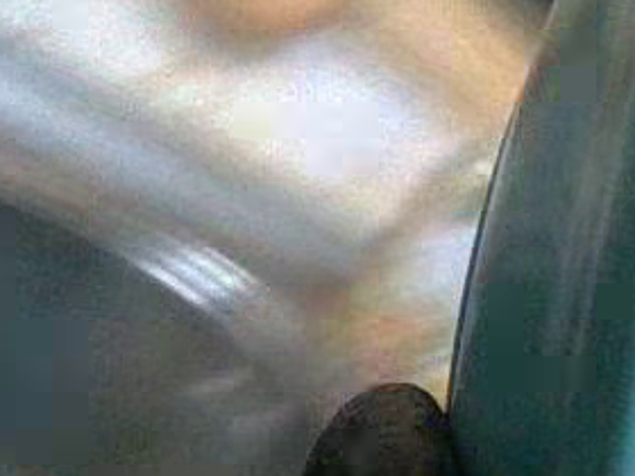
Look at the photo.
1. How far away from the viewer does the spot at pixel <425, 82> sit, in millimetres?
505 mm.
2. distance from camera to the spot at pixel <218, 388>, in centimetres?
38.3 cm.
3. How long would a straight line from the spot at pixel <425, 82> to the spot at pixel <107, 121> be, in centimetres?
18.2 cm.
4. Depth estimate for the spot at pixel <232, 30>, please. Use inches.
17.1 in.
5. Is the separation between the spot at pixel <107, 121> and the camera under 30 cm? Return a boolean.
False
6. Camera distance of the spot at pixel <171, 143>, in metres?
0.425 m.
